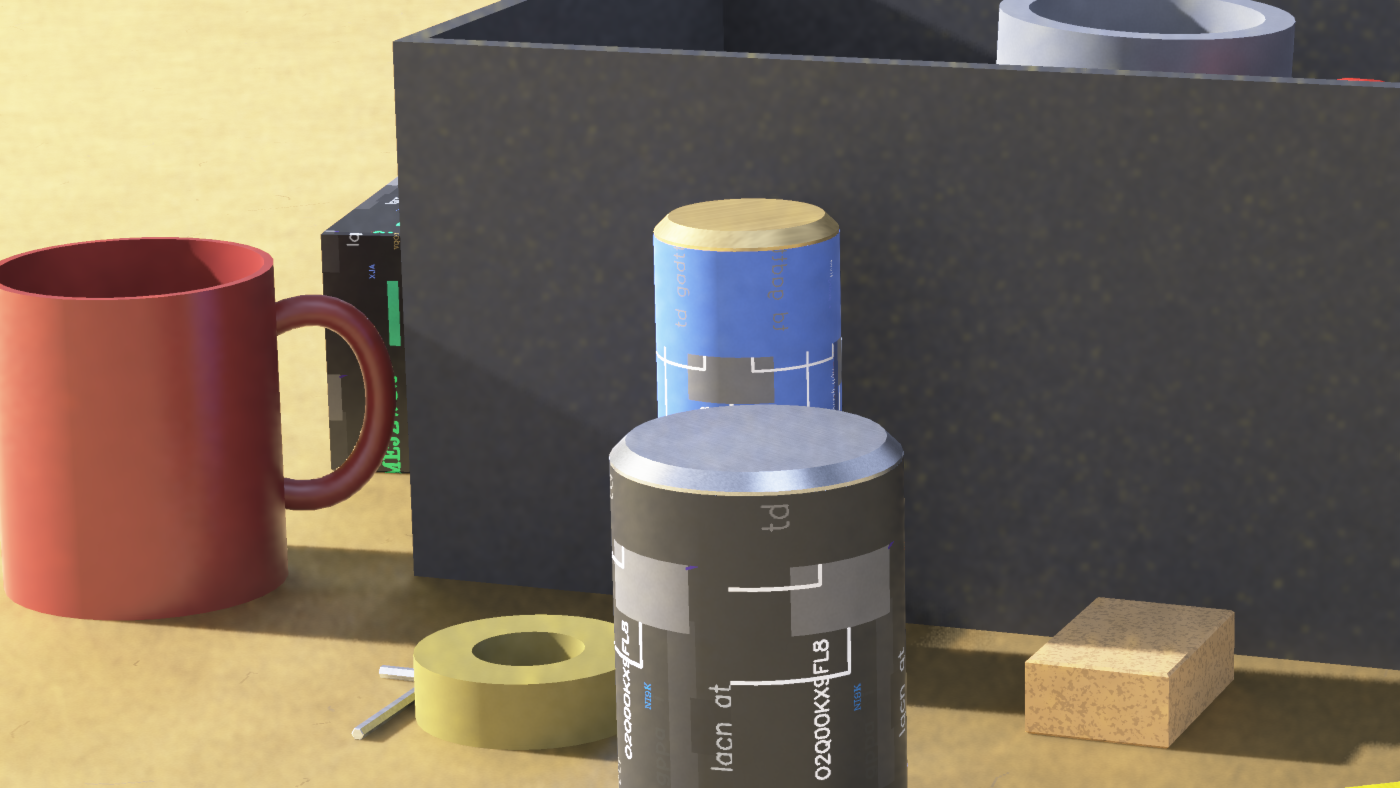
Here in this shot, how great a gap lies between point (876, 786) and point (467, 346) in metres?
0.30

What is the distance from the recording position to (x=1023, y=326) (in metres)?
1.27

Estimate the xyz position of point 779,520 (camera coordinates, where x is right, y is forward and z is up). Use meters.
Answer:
(0.019, 1.063, -0.031)

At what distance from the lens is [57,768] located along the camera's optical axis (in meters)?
1.20

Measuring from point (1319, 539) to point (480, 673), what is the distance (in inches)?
9.69

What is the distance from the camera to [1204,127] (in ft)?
4.06

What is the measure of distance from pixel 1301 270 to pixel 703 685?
258 millimetres

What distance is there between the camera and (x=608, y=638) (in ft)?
4.06

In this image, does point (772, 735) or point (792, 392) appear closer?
point (772, 735)

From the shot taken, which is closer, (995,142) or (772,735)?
(772,735)

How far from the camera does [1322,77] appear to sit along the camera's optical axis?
1.48 m

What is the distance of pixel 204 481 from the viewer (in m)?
1.33

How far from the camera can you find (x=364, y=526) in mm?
1426

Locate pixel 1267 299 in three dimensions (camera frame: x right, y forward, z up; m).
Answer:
(0.162, 1.243, 0.027)

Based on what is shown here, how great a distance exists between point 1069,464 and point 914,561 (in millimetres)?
59

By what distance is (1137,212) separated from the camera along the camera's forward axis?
1.25 meters

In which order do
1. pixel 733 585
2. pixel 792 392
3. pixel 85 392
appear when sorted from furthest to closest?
1. pixel 85 392
2. pixel 792 392
3. pixel 733 585
